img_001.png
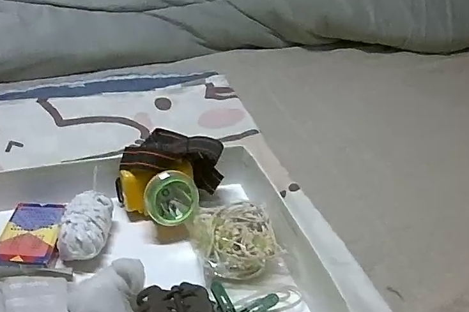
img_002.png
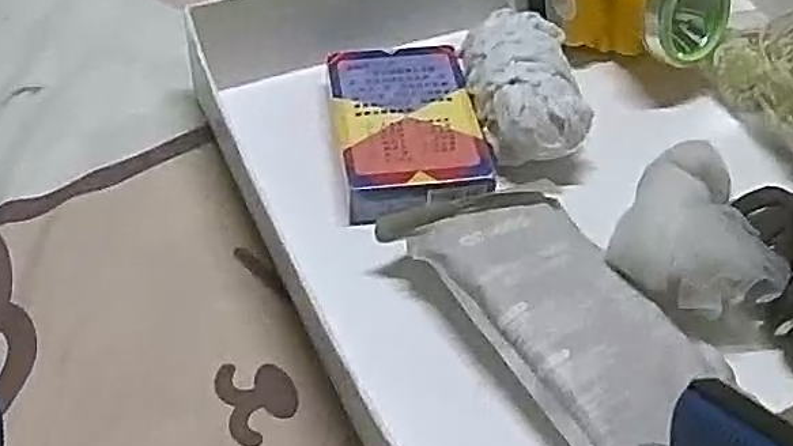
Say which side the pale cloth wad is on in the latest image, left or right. right
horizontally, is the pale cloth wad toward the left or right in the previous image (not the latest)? left
